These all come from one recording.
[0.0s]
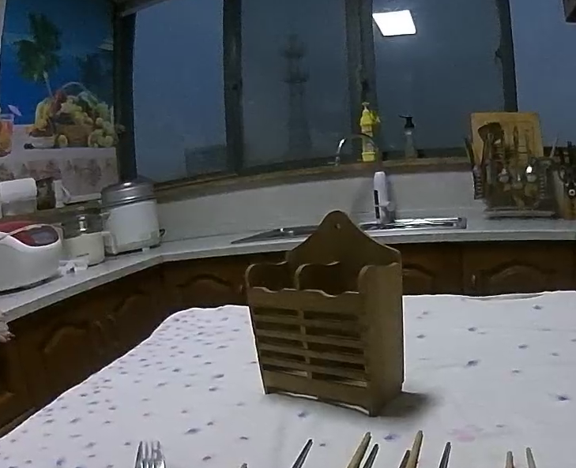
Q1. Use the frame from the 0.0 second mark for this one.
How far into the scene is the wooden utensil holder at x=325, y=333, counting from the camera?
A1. It's roughly 0.45 metres from the lens.

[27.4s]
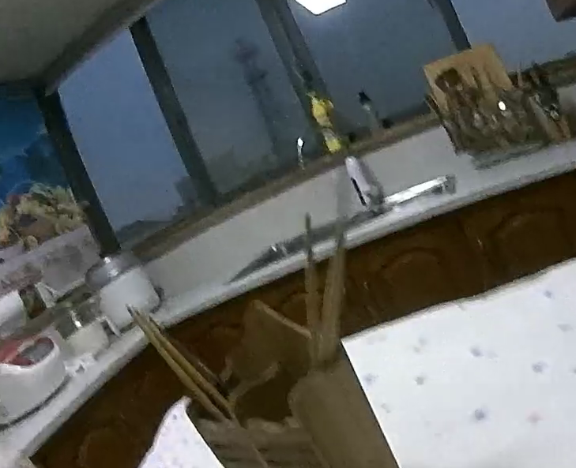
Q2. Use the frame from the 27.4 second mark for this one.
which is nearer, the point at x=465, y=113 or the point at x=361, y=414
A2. It's the point at x=361, y=414.

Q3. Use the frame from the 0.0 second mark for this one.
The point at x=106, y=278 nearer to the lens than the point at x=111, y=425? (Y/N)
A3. N

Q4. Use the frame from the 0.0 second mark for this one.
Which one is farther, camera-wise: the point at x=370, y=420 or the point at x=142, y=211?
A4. The point at x=142, y=211 is deeper.

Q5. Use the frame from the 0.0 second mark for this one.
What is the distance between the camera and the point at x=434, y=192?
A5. It's 1.95 metres away.

